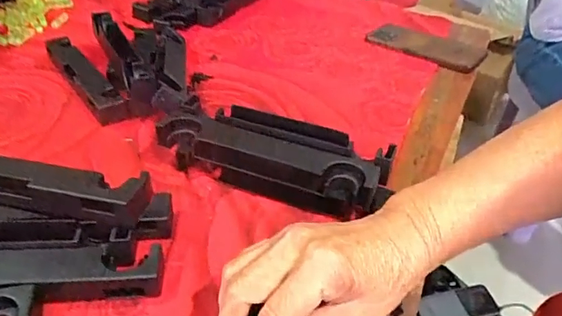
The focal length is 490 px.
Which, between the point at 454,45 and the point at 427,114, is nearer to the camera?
the point at 427,114

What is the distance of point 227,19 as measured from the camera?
29.33 inches

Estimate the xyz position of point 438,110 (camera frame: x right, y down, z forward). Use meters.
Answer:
(0.185, -0.055, 0.575)

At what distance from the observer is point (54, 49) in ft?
2.008

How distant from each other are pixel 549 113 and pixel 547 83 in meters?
0.706

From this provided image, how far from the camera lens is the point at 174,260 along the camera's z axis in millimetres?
370

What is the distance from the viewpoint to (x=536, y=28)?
0.918 m

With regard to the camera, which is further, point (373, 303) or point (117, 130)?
point (117, 130)

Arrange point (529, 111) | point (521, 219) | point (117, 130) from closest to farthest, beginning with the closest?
point (521, 219), point (117, 130), point (529, 111)

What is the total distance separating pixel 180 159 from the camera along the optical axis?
1.474 feet

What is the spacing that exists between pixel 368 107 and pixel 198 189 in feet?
0.776

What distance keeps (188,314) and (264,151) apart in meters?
0.145

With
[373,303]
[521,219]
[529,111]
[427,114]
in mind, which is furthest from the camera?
[529,111]

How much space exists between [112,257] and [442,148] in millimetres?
340

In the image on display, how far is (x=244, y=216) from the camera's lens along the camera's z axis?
0.409m

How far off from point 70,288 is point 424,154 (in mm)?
347

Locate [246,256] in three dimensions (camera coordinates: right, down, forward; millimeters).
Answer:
(-22, 61, 304)

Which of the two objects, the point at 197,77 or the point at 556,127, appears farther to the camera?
the point at 197,77

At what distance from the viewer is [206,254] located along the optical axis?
0.375 metres

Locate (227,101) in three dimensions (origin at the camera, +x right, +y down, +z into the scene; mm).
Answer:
(-62, -66, 570)

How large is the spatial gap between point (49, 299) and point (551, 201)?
0.337 m

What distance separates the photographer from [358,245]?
0.943ft

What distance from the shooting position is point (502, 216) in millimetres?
310
